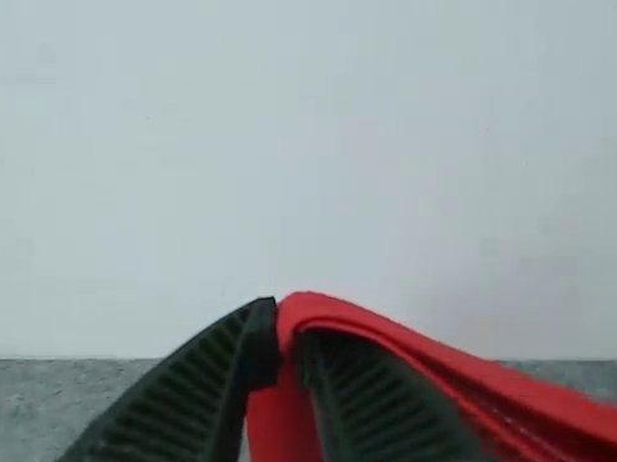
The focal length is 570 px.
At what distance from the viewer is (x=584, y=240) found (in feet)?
1.400

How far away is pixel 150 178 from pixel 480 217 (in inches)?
9.78

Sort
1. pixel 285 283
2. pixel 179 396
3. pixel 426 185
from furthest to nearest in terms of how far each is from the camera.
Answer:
pixel 285 283, pixel 426 185, pixel 179 396

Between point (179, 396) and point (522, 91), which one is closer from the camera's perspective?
point (179, 396)

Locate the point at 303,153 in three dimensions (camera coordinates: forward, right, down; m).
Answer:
(0.408, -0.004, -0.056)

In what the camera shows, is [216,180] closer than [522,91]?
No

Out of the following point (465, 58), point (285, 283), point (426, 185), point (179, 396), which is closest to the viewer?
point (179, 396)

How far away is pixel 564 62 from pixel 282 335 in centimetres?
32.8

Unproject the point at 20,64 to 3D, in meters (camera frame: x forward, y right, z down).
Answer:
(0.397, -0.200, -0.116)

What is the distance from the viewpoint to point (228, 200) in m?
0.428

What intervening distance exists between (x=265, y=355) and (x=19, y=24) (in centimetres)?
36.5

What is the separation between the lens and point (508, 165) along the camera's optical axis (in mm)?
400

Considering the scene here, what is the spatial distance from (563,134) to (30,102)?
14.78 inches

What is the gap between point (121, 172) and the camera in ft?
1.393

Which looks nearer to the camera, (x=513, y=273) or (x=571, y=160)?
(x=571, y=160)

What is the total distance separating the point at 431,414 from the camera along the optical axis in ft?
0.294

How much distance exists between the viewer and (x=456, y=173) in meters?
0.406

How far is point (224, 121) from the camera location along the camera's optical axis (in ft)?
1.321

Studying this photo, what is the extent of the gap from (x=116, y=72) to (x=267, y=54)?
107 millimetres

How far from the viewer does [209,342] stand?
4.45 inches

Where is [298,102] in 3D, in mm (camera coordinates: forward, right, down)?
(393, -7, -90)

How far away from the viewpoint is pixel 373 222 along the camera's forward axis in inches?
16.83

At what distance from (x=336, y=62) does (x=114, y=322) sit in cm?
28.0
